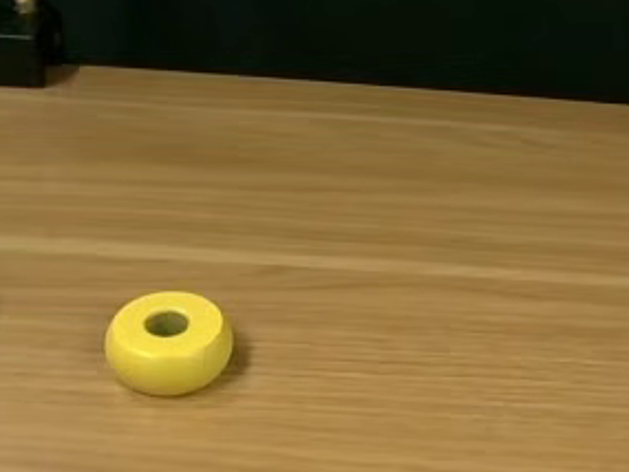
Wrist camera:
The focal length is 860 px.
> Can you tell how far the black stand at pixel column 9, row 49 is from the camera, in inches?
22.6 in or so.
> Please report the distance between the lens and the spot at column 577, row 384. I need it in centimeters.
Somewhere near 34.4 cm.
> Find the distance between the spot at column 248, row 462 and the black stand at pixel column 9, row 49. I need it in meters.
0.377 m or so.
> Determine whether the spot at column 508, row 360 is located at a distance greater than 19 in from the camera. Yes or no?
No.
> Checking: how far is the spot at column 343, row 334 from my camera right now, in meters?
About 0.369 m from the camera.
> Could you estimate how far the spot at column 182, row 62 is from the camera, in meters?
Depth: 0.732 m.
